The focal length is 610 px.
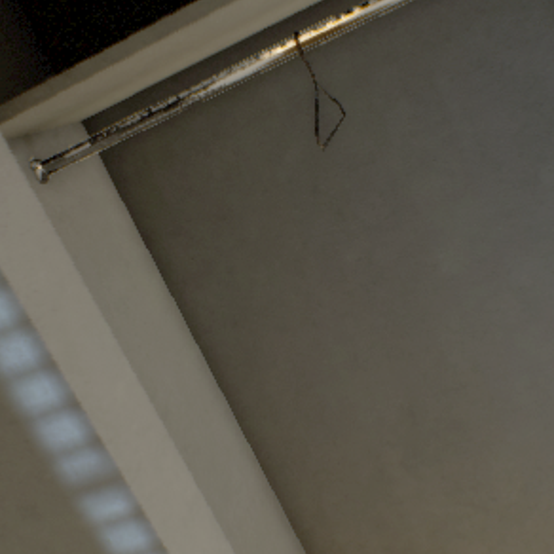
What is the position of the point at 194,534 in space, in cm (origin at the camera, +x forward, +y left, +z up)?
(74, 10, -31)

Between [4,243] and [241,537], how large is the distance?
2.90 ft

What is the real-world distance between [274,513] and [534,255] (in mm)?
825

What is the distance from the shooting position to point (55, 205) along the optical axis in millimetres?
1029

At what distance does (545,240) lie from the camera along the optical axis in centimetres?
121

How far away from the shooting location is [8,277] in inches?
22.9

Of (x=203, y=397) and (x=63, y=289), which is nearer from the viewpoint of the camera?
(x=63, y=289)

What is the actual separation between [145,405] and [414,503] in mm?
950

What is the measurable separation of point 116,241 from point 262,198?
31 cm

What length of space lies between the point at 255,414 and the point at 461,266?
576 millimetres

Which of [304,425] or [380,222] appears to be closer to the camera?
[380,222]

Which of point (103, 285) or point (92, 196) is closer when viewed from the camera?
point (103, 285)

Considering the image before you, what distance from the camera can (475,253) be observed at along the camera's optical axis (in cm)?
123

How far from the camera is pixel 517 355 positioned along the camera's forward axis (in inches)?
51.2

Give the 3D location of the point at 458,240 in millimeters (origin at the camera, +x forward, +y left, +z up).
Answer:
(1229, -361, 76)

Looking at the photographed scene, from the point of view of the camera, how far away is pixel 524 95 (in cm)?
112

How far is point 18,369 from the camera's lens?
0.61 metres

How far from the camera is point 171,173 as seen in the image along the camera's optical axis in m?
1.25

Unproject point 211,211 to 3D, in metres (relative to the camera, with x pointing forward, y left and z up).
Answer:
(1.27, 0.14, 0.14)

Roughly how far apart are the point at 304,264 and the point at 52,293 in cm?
71

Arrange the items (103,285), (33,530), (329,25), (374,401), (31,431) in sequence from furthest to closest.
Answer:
1. (374,401)
2. (103,285)
3. (329,25)
4. (33,530)
5. (31,431)

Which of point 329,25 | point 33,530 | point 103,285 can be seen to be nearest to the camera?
point 33,530

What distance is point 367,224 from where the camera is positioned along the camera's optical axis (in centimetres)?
124
